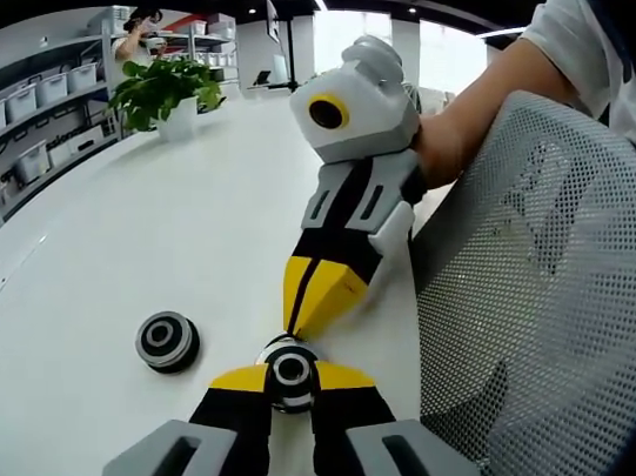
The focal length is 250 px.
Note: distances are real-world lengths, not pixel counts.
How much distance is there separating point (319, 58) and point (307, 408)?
5572 mm

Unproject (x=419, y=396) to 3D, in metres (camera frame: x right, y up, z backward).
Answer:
(0.063, -0.094, -0.120)

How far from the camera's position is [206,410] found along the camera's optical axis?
0.203 ft

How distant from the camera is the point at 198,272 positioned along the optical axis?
20.0 centimetres

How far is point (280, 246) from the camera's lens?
23.0cm

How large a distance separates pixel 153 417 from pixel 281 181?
316mm

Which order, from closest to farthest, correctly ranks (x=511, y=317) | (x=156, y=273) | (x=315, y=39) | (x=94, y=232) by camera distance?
(x=511, y=317) → (x=156, y=273) → (x=94, y=232) → (x=315, y=39)

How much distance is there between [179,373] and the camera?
12.5 centimetres

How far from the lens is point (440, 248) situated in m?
0.215

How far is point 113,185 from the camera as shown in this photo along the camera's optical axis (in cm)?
39.4

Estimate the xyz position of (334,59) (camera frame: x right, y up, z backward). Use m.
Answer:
(0.398, 3.664, -4.153)

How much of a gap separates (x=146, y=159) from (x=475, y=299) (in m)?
0.709

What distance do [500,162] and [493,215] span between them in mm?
45

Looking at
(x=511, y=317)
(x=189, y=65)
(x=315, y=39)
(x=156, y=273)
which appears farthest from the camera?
(x=315, y=39)

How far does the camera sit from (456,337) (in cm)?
15.8

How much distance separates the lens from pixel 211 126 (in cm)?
76.3

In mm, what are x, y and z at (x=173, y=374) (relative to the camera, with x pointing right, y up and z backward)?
(-92, -87, -123)

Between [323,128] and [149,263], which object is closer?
[323,128]

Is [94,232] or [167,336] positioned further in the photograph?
[94,232]

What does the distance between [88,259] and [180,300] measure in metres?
0.173

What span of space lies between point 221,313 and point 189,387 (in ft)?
0.201

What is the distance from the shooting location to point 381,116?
12.5 centimetres

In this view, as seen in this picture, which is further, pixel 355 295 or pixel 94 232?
pixel 94 232
